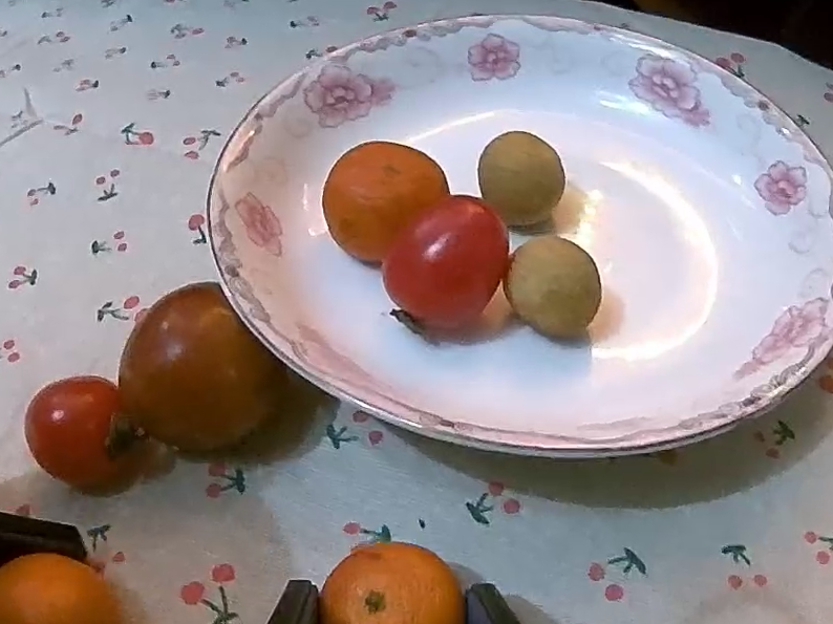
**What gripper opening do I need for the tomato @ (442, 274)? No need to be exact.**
3 cm

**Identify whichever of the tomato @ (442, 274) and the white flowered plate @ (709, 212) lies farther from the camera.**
The white flowered plate is further away.

